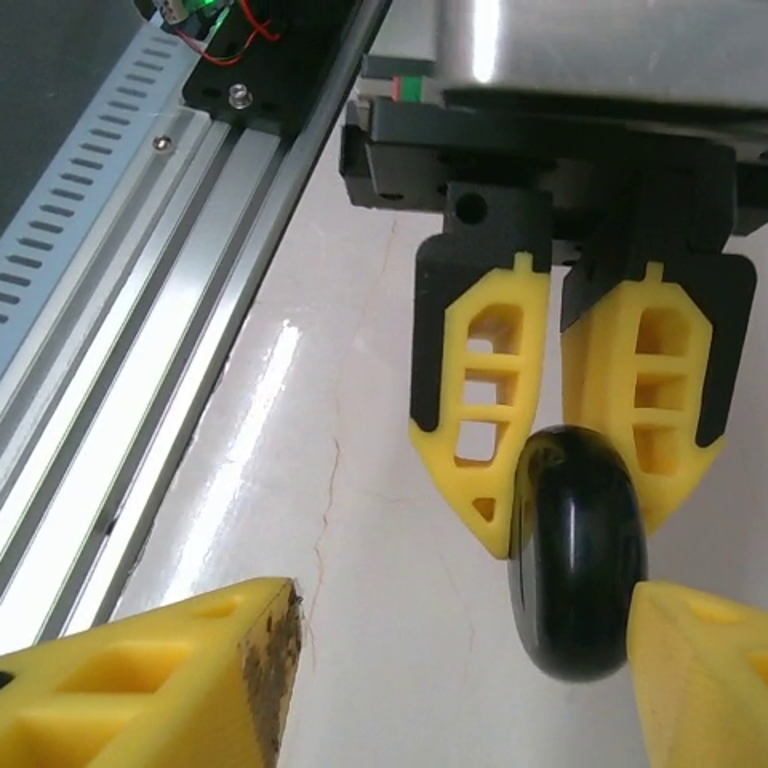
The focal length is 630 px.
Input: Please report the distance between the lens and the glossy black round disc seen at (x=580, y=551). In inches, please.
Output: ~4.2 in.
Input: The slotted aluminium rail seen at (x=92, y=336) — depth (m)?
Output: ~0.299 m.
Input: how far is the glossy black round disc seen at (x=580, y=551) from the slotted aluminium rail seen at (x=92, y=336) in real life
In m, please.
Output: ~0.280 m.
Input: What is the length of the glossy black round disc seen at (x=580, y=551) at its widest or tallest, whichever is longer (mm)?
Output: ~46 mm.
